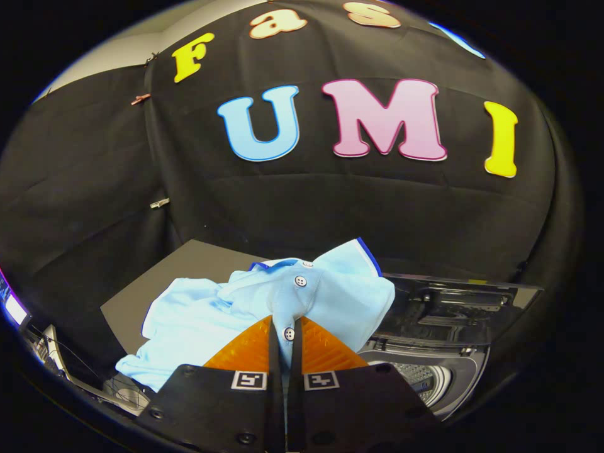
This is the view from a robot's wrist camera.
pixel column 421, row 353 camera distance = 32.1 centimetres
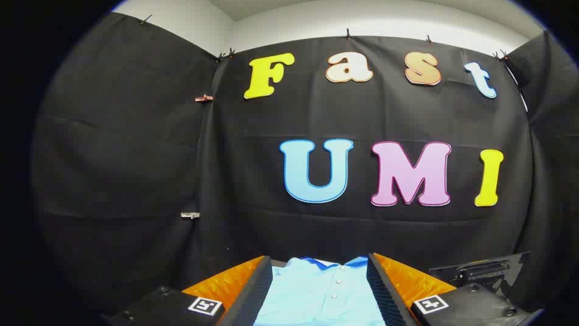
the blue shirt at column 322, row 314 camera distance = 21.7 centimetres
